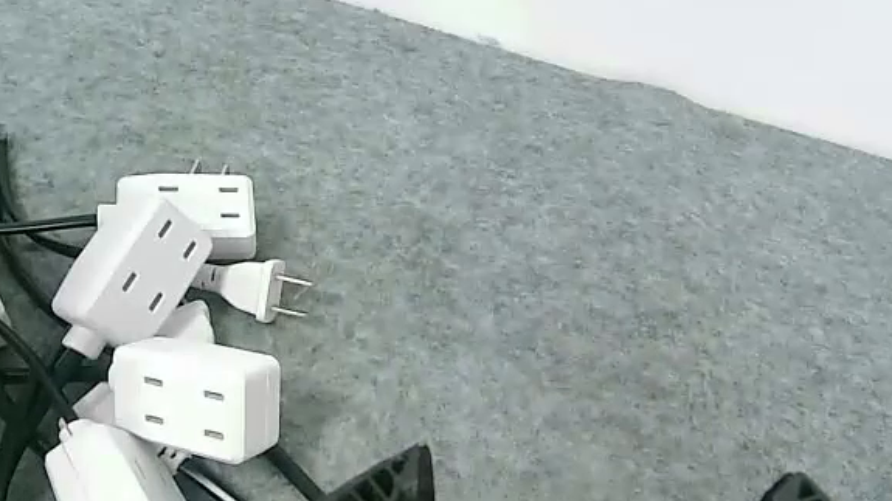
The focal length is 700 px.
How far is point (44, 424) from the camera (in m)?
0.234
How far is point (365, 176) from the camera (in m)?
0.334
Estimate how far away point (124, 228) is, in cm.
23.5
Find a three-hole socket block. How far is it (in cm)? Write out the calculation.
Pixel: (132, 270)
Opposite edges: (84, 340), (179, 210)
Size in pixels = √((179 − 84)² + (340 − 210)²) = 161 px
True size ≈ 5.3 cm
Depth = focal length × true size / size in pixels = 700 × 5.3 / 161 = 23.0 cm
